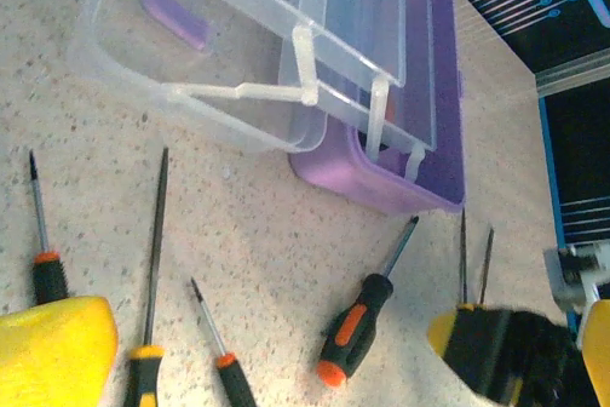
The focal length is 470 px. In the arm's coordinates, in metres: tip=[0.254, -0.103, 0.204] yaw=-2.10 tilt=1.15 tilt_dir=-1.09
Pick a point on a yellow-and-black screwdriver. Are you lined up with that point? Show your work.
Yellow-and-black screwdriver: at (141, 405)
Where the gripper would land if lowered vertically: (21, 336)
Offset right in the image ≈ 0.057 m
Offset up in the image ≈ -0.029 m
Image right, in the arm's axes = (cos(yaw), sin(yaw)) = (cos(-2.10), sin(-2.10)) = (-0.505, -0.863)
Image up, in the arm's axes = (-sin(yaw), cos(yaw)) = (0.863, -0.505)
Move = offset right × image right + offset up × image up = 0.057 × (-0.505, -0.863) + (-0.029) × (0.863, -0.505) = (-0.054, -0.035) m
Target = tip + move = (0.254, -0.103) + (-0.054, -0.035) = (0.200, -0.138) m
Length of the move = √((-0.054)² + (-0.035)²) = 0.064 m
Lined up (within 0.02 m)? 0.064 ≥ 0.02, so no
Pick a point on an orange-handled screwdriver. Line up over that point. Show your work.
Orange-handled screwdriver: at (229, 370)
Where the gripper would land if lowered vertically: (21, 336)
Offset right in the image ≈ 0.108 m
Offset up in the image ≈ -0.014 m
Image right, in the arm's axes = (cos(yaw), sin(yaw)) = (cos(-2.10), sin(-2.10)) = (-0.505, -0.863)
Image up, in the arm's axes = (-sin(yaw), cos(yaw)) = (0.863, -0.505)
Move = offset right × image right + offset up × image up = 0.108 × (-0.505, -0.863) + (-0.014) × (0.863, -0.505) = (-0.067, -0.086) m
Target = tip + move = (0.254, -0.103) + (-0.067, -0.086) = (0.187, -0.189) m
Length of the move = √((-0.067)² + (-0.086)²) = 0.109 m
Already lined up (within 0.02 m)? 0.109 ≥ 0.02, so no
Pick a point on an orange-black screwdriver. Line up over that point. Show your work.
Orange-black screwdriver: at (354, 330)
Where the gripper would land if lowered vertically: (21, 336)
Offset right in the image ≈ 0.201 m
Offset up in the image ≈ 0.011 m
Image right, in the arm's axes = (cos(yaw), sin(yaw)) = (cos(-2.10), sin(-2.10)) = (-0.505, -0.863)
Image up, in the arm's axes = (-sin(yaw), cos(yaw)) = (0.863, -0.505)
Move = offset right × image right + offset up × image up = 0.201 × (-0.505, -0.863) + 0.011 × (0.863, -0.505) = (-0.092, -0.179) m
Target = tip + move = (0.254, -0.103) + (-0.092, -0.179) = (0.162, -0.282) m
Length of the move = √((-0.092)² + (-0.179)²) = 0.201 m
Already lined up (within 0.02 m)? 0.201 ≥ 0.02, so no
